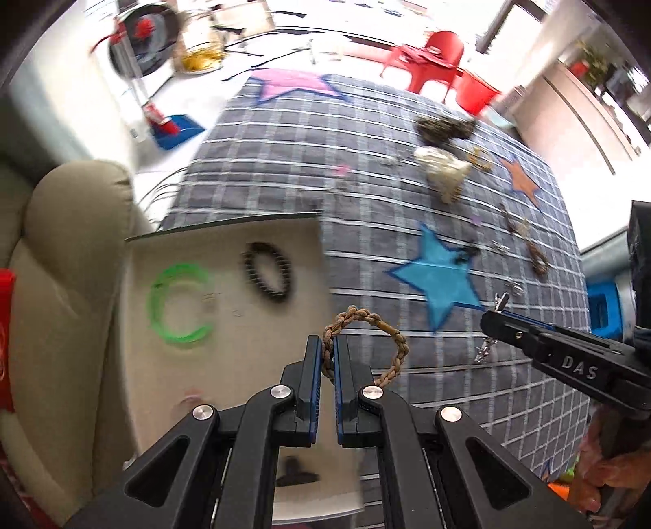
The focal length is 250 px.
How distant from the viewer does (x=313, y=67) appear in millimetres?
1227

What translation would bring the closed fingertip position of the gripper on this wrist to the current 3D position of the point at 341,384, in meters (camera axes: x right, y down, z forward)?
(0.005, 0.002, -0.048)

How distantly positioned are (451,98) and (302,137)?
72.98 inches

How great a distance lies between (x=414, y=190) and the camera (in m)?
0.304

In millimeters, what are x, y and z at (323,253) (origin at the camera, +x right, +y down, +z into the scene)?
(-5, -25, 253)

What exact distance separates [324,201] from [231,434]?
0.254m

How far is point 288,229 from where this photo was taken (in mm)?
242

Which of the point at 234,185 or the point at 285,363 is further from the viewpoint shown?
the point at 234,185

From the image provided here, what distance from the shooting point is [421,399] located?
229mm

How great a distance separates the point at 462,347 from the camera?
0.822 feet

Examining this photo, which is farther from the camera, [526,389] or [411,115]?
[411,115]

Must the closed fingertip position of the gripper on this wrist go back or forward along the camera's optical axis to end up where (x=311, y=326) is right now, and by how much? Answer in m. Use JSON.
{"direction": "forward", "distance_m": 0.101}

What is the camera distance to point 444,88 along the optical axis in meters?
1.338

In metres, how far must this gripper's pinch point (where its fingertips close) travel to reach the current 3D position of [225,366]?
0.132

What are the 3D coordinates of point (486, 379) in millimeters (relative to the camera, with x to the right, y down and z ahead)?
(192, 124, 243)

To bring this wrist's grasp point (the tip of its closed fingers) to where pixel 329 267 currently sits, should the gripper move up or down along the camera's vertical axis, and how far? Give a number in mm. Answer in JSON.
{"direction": "up", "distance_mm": 45}

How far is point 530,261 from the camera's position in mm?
310

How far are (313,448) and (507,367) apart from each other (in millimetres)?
259

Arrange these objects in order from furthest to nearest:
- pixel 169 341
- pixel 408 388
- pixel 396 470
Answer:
pixel 408 388 → pixel 169 341 → pixel 396 470

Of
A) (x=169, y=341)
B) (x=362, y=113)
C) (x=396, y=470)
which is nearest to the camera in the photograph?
(x=396, y=470)

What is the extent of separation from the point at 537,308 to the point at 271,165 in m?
0.435

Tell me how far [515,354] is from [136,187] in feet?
4.478

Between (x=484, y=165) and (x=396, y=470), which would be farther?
(x=484, y=165)

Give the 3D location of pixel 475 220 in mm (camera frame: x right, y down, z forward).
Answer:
(210, -82, 308)

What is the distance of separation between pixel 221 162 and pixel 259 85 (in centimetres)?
20.3

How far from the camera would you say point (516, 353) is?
259mm

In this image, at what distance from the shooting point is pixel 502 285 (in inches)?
11.21
